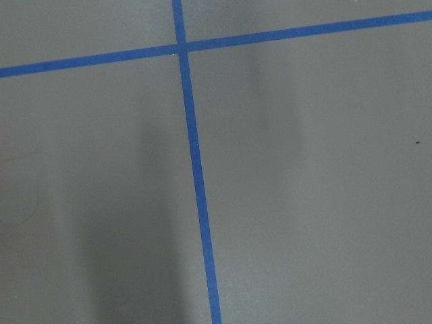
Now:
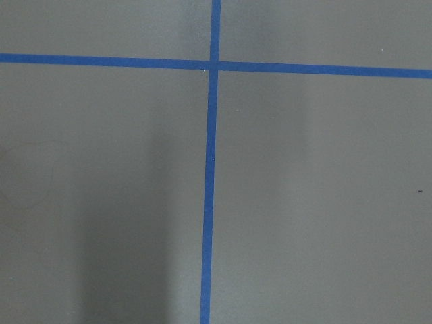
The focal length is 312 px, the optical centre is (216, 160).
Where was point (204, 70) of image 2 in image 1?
[173, 54]
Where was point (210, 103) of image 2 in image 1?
[185, 88]
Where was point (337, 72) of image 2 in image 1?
[311, 33]
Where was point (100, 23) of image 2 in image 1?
[59, 24]
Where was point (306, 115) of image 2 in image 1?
[286, 83]
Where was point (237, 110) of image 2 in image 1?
[214, 90]
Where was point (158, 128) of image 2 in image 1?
[136, 122]
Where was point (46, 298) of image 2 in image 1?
[54, 310]
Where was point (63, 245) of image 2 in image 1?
[60, 256]
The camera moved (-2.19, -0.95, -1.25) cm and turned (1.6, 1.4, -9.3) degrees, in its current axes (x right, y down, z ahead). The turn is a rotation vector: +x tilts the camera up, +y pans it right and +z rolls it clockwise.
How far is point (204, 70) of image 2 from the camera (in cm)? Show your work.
Same point in image 1: (173, 54)
Lens distortion: small
Corrected for the turn = (173, 54) rotated by (-1.6, -1.4, 9.3) degrees = (183, 57)
Disparity in x = 183 - 204 = -21 px
Pixels from centre = 183 - 216 = -33 px
Depth = (focal length * move right - pixels from centre * move ahead) / disparity = (312 * (-2.19) - (-33) * (-1.25)) / (-21) = (-683.28 - 41.25) / (-21) = -724.53 / (-21) = 34.5 cm
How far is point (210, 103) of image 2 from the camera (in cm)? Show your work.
Same point in image 1: (185, 88)
Lens distortion: small
Corrected for the turn = (185, 88) rotated by (-1.6, -1.4, 9.3) degrees = (189, 92)
Disparity in x = 189 - 210 = -21 px
Pixels from centre = 189 - 216 = -27 px
Depth = (focal length * move right - pixels from centre * move ahead) / disparity = (312 * (-2.19) - (-27) * (-1.25)) / (-21) = (-683.28 - 33.75) / (-21) = -717.03 / (-21) = 34.1 cm
